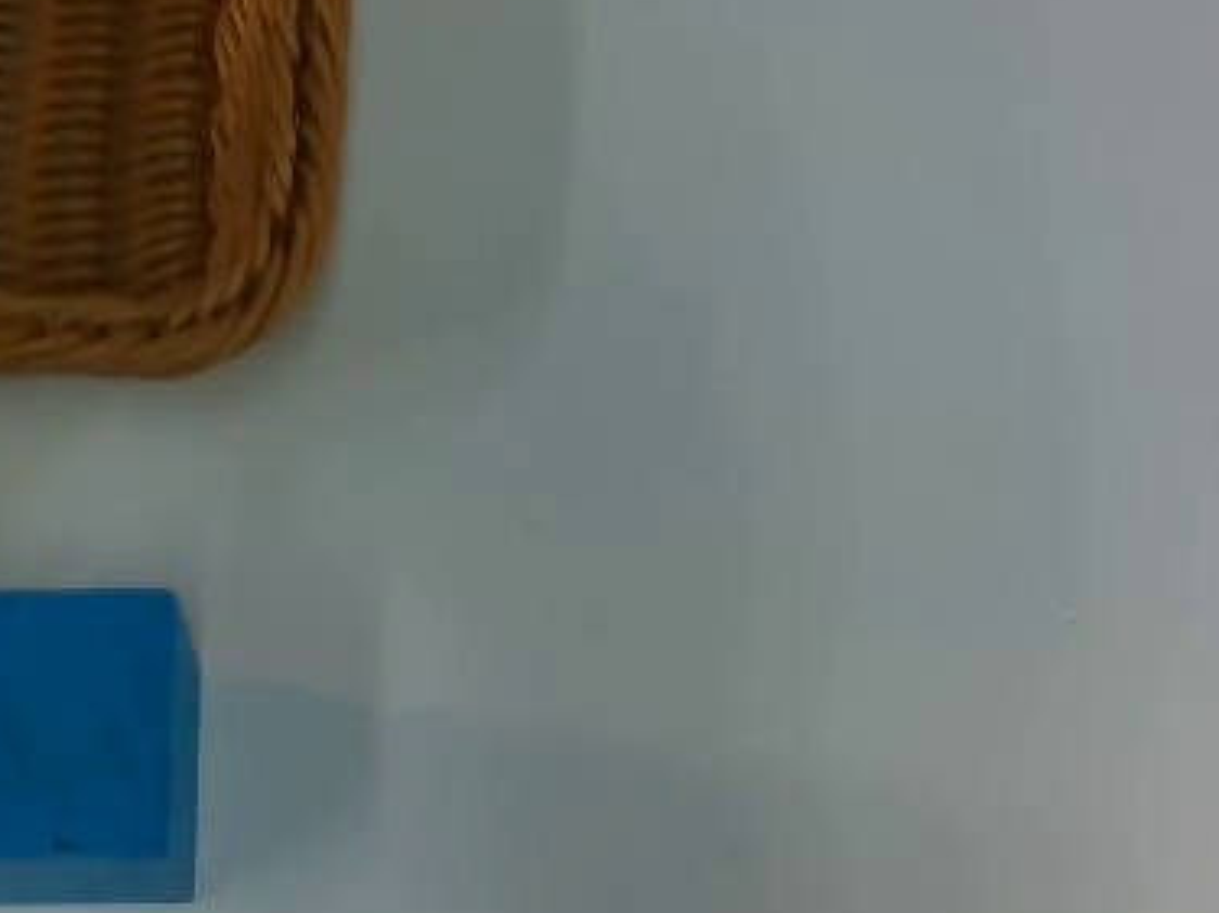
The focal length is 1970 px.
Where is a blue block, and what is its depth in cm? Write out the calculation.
Position in the image: (47, 700)
Edges: (43, 592), (43, 901)
Apparent size = 901 - 592 = 309 px
Physical size ≈ 5.9 cm
Distance = focal length * physical size / apparent size = 1970 * 5.9 / 309 = 37.6 cm
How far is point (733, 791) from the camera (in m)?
0.39
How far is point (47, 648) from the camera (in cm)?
35.4
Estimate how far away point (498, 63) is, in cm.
45.2
